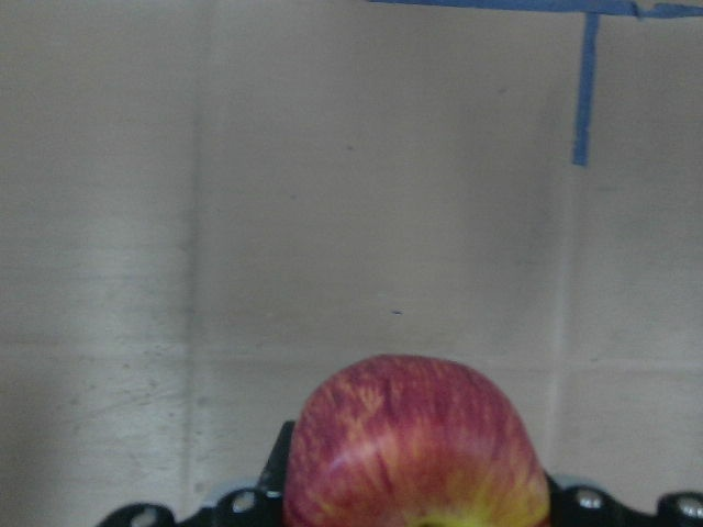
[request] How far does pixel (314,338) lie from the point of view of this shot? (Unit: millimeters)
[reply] 337 mm from the camera.
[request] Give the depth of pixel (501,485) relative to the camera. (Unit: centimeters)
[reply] Depth: 10.7 cm.
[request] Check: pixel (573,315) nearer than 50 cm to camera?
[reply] yes
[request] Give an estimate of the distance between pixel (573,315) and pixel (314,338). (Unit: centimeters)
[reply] roughly 17.5 cm
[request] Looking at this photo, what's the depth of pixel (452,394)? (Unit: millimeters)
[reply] 117 mm, roughly.
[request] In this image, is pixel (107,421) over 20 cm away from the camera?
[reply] yes
